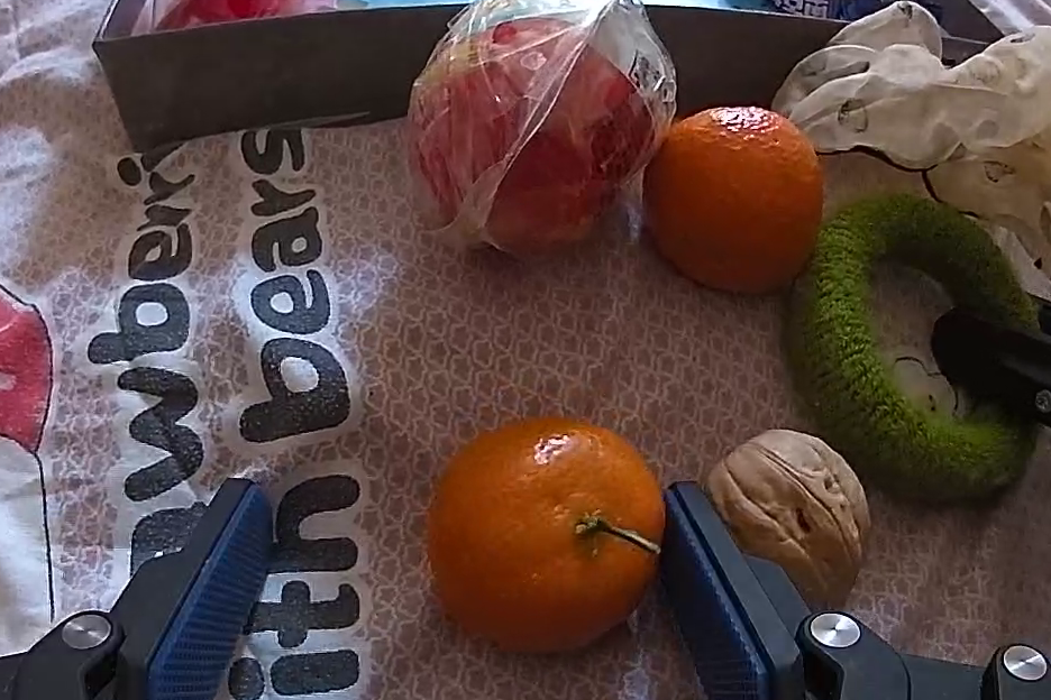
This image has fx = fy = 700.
Tracing a straight line with your finger from the small orange at (545, 515) toward the walnut, do you move right or left? Answer: right
Seen from behind a backlit sign showing this photo, does the small orange at (545, 515) appear to the right or left of the walnut? Answer: right
Sorting detections by x descending, would the grey shallow box at (345, 65) come before or after an object sitting exactly at the image centre? Answer: after
